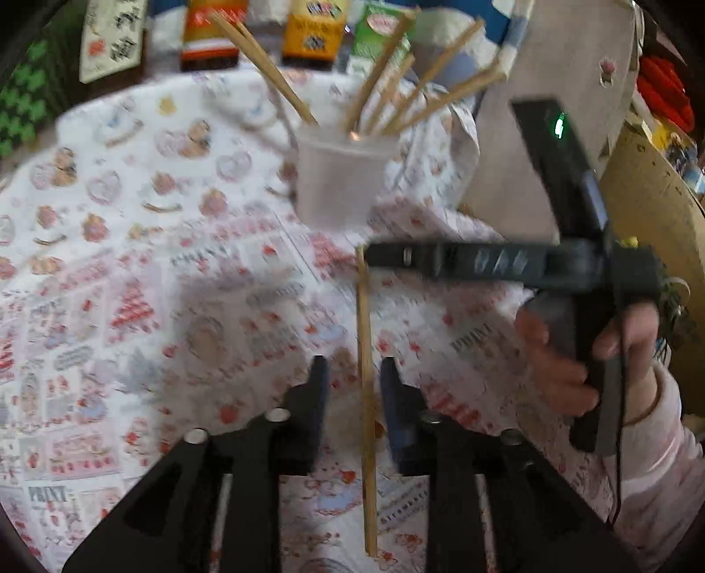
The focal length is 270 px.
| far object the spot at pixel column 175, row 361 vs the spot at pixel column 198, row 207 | spot at pixel column 198, row 207 |
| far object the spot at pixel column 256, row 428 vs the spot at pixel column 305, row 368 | spot at pixel column 305, row 368 |
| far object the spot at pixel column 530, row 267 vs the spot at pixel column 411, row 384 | spot at pixel column 411, row 384 |
